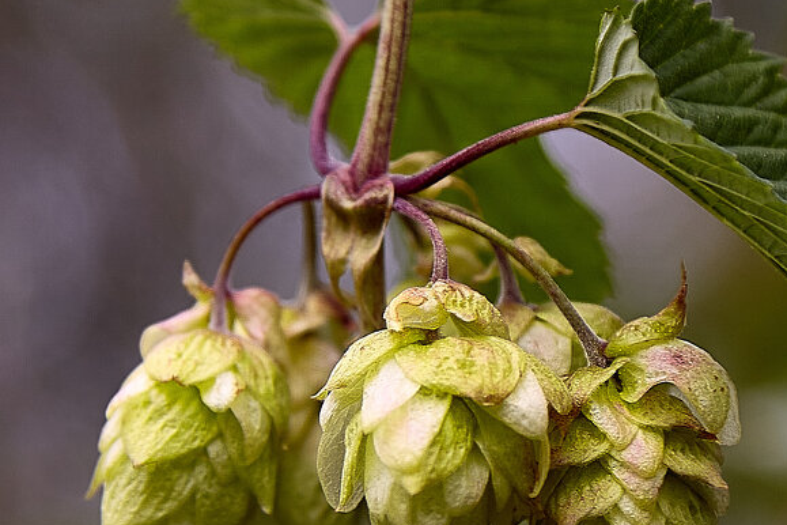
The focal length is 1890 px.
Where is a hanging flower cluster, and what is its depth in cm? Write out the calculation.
Pixel: (420, 441)
Endpoints: (99, 441), (730, 441)
Span in the image = 730 - 99 = 631 px
Actual span ≈ 6.1 cm
Depth = focal length × actual span / span in the image = 1890 × 6.1 / 631 = 18.3 cm
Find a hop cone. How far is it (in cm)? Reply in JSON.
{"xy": [214, 506], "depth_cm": 19.0}
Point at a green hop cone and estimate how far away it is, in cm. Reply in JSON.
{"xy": [638, 482], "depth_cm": 17.6}
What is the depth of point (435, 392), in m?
0.174
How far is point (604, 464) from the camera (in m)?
0.179
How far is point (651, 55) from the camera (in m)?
0.185
